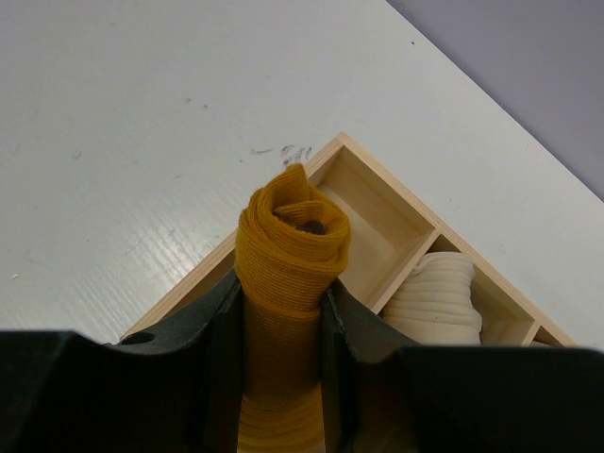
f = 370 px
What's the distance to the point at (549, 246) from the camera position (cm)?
About 28.3 cm
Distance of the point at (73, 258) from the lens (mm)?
About 219 mm
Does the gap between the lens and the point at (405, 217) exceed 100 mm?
Yep
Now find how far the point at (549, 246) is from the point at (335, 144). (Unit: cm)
About 19.8 cm
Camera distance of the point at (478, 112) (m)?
About 0.309 m
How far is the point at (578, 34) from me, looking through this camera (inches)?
About 9.6 in
